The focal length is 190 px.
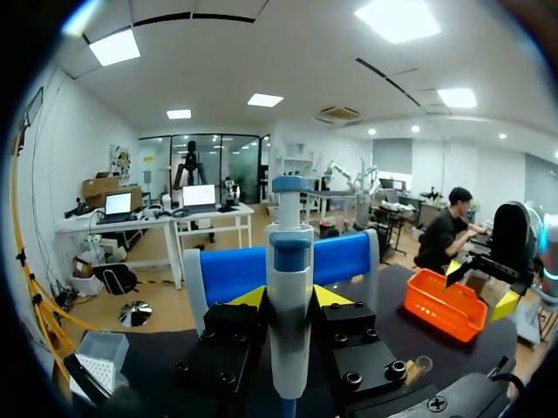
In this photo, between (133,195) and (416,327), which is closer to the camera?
(416,327)

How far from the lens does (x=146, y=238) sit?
263.8 cm

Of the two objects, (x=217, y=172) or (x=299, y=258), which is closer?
(x=299, y=258)

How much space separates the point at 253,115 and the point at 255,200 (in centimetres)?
280.1

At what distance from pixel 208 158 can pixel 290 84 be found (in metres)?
3.635

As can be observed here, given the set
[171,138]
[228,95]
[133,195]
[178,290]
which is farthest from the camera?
[171,138]

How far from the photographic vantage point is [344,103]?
3.035m

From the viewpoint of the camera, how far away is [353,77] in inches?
76.83

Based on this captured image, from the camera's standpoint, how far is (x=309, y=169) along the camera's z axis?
5.017 m

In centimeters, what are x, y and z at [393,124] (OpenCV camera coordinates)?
(256.5, -227.0, 354.8)

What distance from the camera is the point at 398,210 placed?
199.9cm

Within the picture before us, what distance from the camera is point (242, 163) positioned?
559.4 centimetres

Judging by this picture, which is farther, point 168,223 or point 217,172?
point 217,172

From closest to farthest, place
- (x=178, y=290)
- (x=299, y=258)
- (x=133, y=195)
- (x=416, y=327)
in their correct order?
1. (x=299, y=258)
2. (x=416, y=327)
3. (x=178, y=290)
4. (x=133, y=195)

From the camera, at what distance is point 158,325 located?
102.9 centimetres

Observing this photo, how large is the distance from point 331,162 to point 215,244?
2.208 meters

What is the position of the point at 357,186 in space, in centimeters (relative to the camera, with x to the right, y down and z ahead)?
(108.7, -49.5, 275.0)

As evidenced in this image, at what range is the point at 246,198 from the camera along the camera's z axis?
594.3 cm

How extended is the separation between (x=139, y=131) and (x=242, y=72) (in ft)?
13.839

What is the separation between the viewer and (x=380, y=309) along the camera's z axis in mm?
444

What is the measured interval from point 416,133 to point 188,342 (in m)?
5.623

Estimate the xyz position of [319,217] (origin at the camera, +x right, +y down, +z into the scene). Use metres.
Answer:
(0.787, -0.023, 4.577)

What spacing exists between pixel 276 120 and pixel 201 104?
6.565 feet
